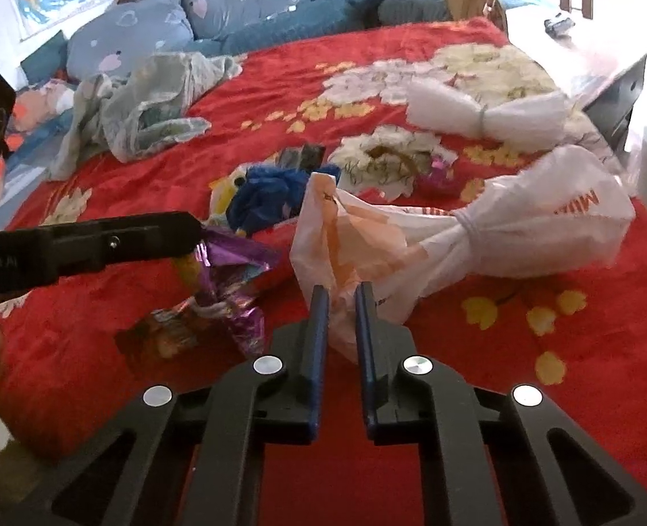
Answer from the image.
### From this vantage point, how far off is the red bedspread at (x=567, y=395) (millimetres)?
122 millimetres

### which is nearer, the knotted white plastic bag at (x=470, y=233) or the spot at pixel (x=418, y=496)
the spot at pixel (x=418, y=496)

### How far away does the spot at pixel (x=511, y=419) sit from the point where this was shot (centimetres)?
6.3 centimetres

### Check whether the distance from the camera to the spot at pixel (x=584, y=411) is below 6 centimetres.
no

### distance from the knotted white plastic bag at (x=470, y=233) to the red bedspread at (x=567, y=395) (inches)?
3.5 inches

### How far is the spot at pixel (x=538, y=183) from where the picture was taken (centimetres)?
13.5 centimetres

